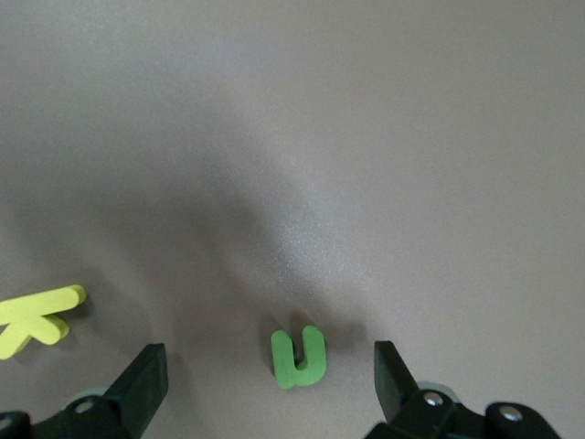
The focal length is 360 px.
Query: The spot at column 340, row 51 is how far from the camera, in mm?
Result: 166 millimetres.
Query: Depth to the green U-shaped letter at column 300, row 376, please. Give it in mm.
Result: 154 millimetres.
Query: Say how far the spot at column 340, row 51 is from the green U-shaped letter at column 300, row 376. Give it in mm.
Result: 149 millimetres.
